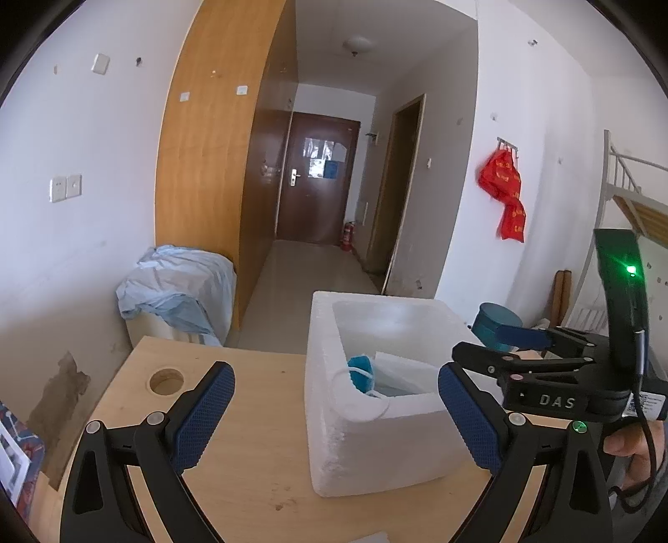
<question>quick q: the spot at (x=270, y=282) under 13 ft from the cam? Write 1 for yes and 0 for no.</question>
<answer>1</answer>
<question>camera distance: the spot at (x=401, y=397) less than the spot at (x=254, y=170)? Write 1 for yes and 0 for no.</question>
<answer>1</answer>
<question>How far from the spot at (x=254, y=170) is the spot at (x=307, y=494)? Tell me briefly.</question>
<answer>Estimated: 5.5 ft.</answer>
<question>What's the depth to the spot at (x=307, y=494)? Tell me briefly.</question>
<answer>0.7 ft from the camera.</answer>
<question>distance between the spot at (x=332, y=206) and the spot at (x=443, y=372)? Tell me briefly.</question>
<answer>Roughly 13.1 ft in a straight line.</answer>
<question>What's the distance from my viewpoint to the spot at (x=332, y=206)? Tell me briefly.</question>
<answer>Around 12.7 ft.</answer>
